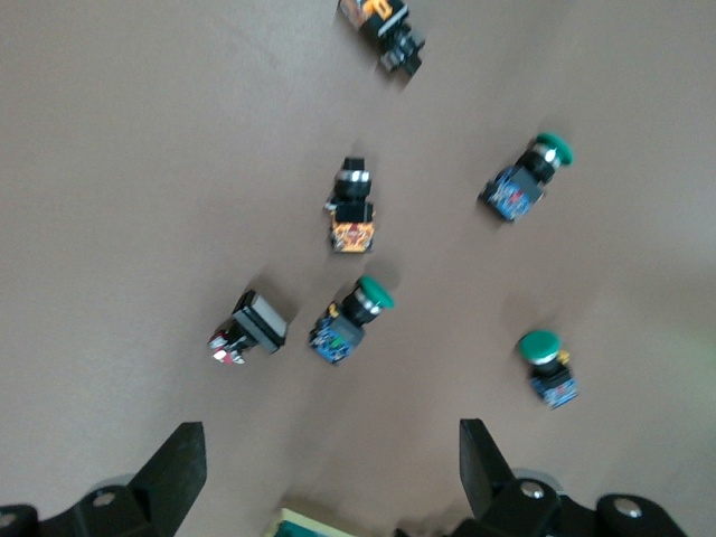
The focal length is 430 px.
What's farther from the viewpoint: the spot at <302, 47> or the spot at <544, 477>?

the spot at <544, 477>

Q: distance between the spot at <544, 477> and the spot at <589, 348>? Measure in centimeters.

16.6cm

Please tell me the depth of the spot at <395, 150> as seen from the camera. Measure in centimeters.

37.2cm

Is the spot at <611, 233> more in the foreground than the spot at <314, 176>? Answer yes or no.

no

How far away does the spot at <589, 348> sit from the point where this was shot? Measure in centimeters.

46.6cm

